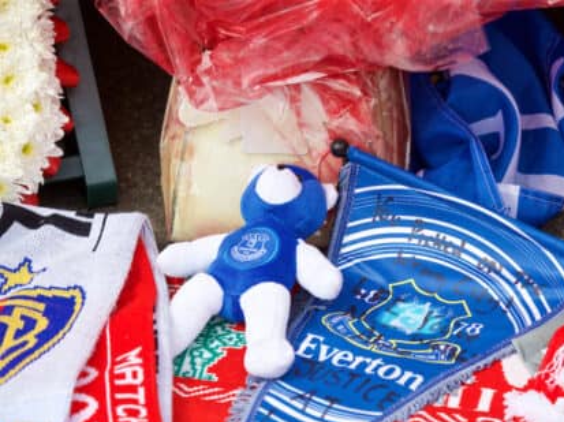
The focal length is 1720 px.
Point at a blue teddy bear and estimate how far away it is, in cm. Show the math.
Location: (257, 266)
Edge pixels: (175, 354), (312, 176)
Span in pixels = sqrt((312 - 175)**2 + (354 - 176)**2) = 225 px
Real span ~ 20.1 cm
Depth = focal length * real span / span in pixels = 1720 * 20.1 / 225 = 153.7 cm
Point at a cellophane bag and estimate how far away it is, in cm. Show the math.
Location: (272, 139)
Edge pixels: (163, 183), (403, 96)
Span in pixels = sqrt((403 - 163)**2 + (183 - 96)**2) = 255 px
Real span ~ 24.7 cm
Depth = focal length * real span / span in pixels = 1720 * 24.7 / 255 = 166.6 cm
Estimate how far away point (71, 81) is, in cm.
176.2
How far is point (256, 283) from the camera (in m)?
1.53
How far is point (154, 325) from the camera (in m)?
1.48
